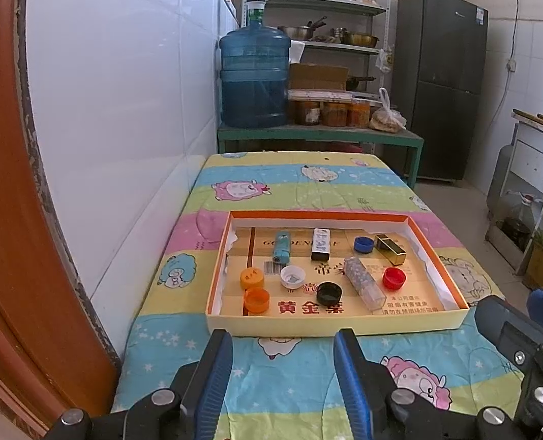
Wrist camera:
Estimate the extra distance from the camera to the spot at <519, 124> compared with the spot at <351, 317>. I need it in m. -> 0.836m
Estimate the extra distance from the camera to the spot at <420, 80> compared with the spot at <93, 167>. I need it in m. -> 1.546m
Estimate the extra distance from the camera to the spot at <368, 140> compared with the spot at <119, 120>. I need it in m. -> 0.831m
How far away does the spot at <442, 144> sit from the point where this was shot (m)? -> 2.045m
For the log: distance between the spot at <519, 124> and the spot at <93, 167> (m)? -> 1.697m
